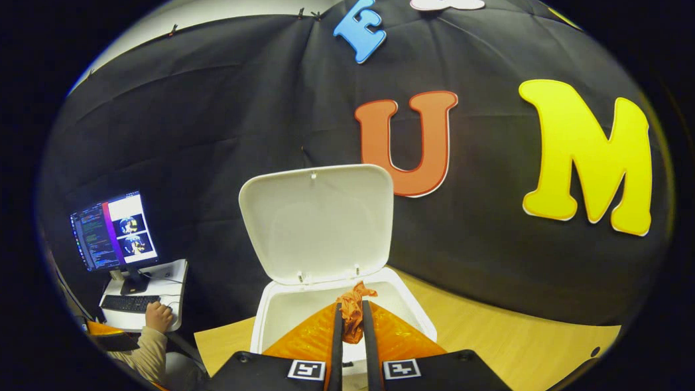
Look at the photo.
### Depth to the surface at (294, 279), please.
0.32 meters

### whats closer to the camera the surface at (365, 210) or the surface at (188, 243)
the surface at (365, 210)

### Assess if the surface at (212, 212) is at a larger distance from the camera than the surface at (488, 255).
yes

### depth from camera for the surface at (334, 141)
0.78 meters

